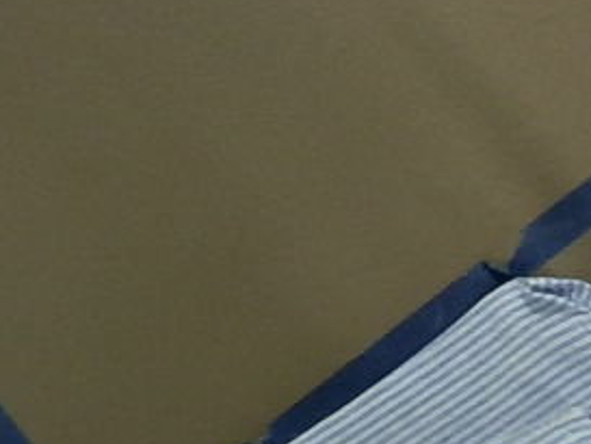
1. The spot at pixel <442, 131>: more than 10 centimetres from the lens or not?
Yep
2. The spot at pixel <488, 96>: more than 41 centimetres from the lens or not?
Nope
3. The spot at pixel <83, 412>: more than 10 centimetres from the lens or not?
Yep
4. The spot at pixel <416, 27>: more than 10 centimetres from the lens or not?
Yep
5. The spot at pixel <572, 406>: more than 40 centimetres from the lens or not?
Nope
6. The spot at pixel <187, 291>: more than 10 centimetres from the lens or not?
Yep
